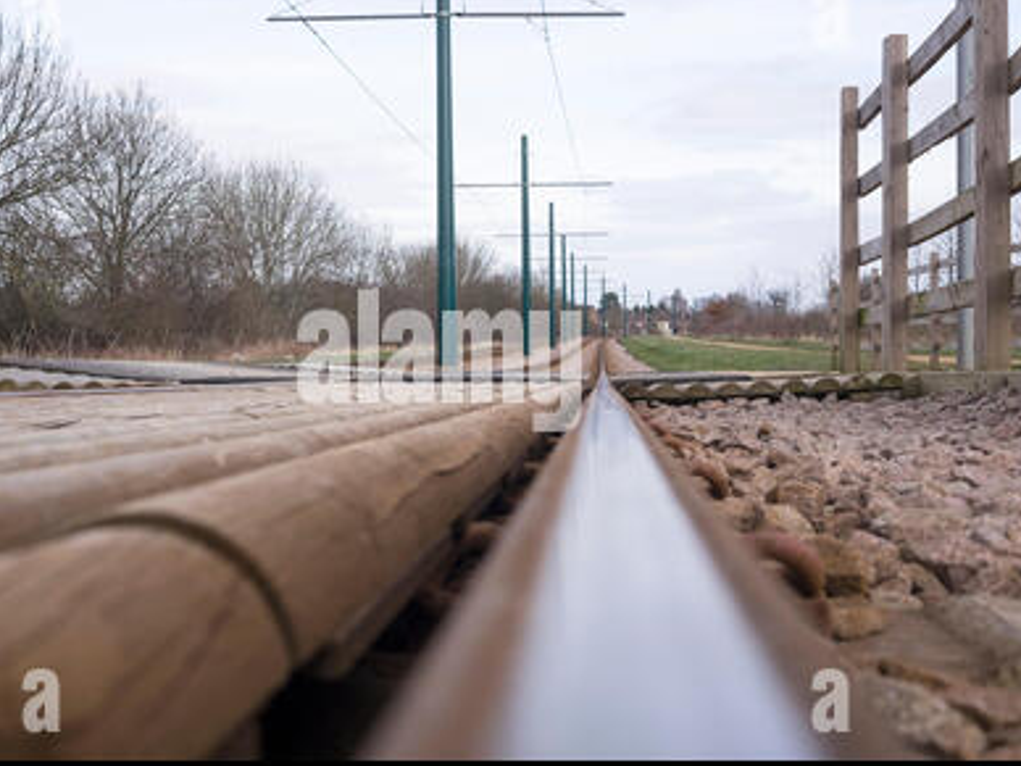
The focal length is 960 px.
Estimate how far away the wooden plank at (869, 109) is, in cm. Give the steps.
Endpoints: (879, 84), (860, 128)
Real size ≈ 39.2 cm
Size in the image = sqrt((879 - 860)^2 + (128 - 84)^2) = 48 px
Depth = focal length * real size / size in the image = 960 * 39.2 / 48 = 784.0 cm
